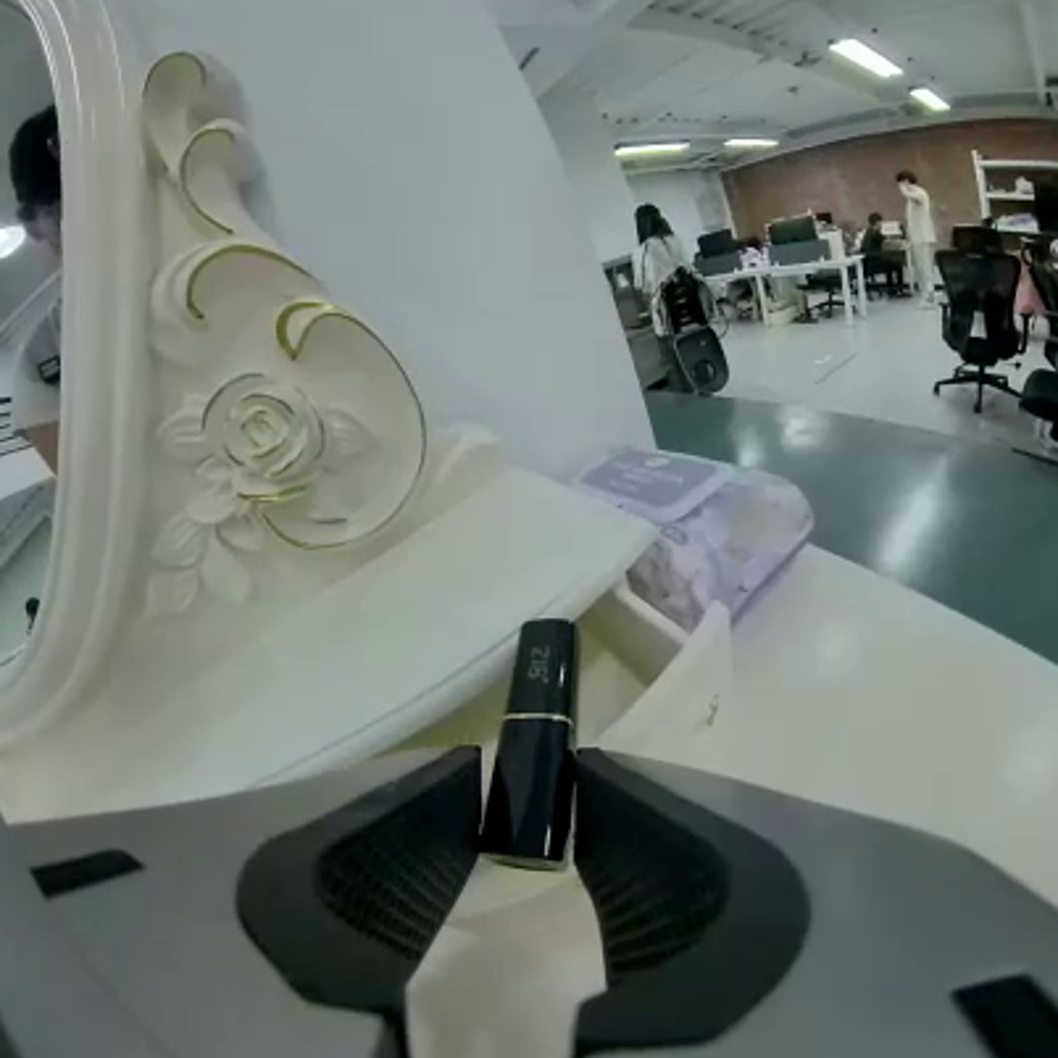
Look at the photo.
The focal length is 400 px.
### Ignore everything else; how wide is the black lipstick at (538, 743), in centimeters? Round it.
2 cm

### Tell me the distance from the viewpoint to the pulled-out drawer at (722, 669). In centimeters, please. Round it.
14 cm

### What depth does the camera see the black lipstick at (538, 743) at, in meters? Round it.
0.11 m

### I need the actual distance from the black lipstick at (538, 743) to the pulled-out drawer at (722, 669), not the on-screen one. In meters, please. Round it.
0.08 m

